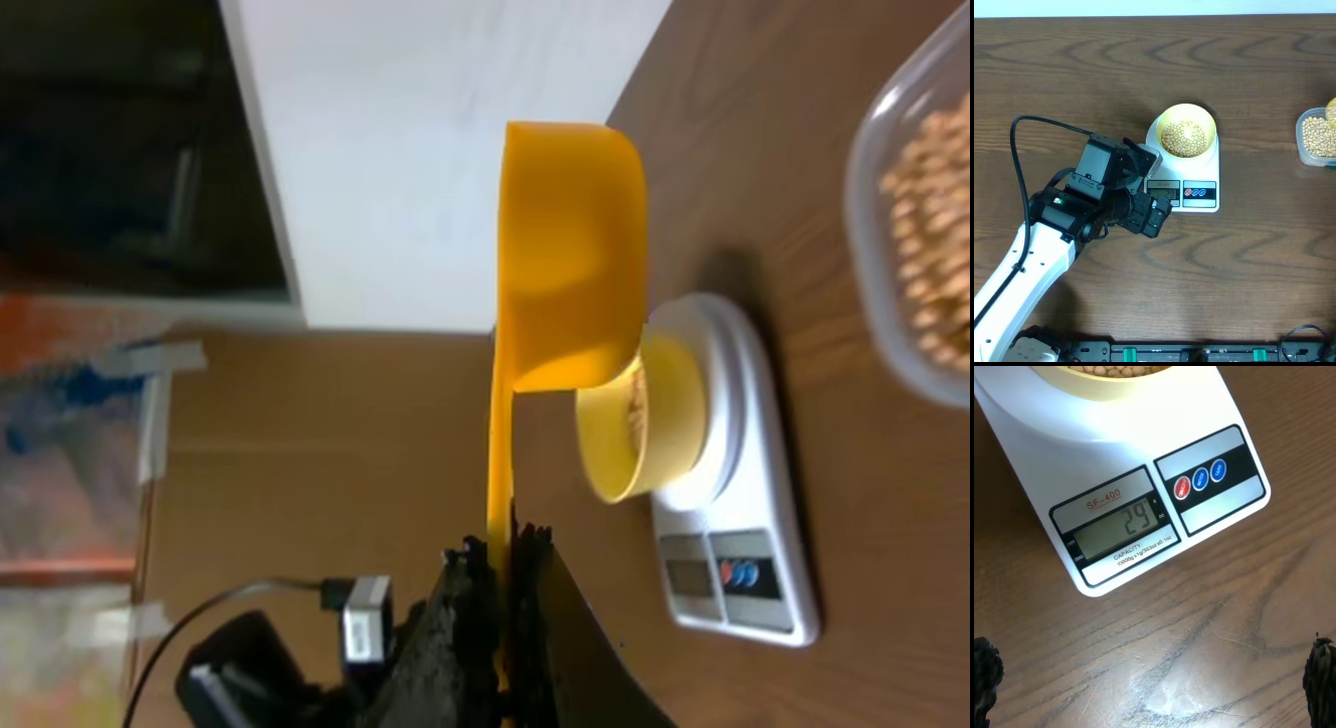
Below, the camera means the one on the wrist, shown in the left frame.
Q1. please estimate depth for pixel (748, 550)
A1. about 38.3 cm

Q2. How far is pixel (78, 336) from me, looking through this camera?
A2. about 115.0 cm

Q3. i need the depth for pixel (660, 502)
A3. about 48.8 cm

Q4. 45 cm — is pixel (241, 573) closer than that to the camera? Write 1 for yes and 0 for no.
A4. 0

Q5. Estimate depth: pixel (944, 184).
A5. about 21.3 cm

Q6. Is pixel (253, 433) nearer the camera than pixel (804, 610), or is it the reverse?
A6. pixel (804, 610)

